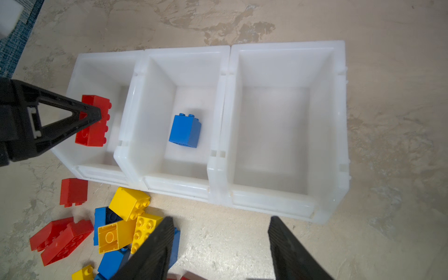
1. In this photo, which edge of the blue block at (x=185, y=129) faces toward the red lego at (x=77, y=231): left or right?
Left.
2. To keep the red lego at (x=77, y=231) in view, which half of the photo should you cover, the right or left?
Right.
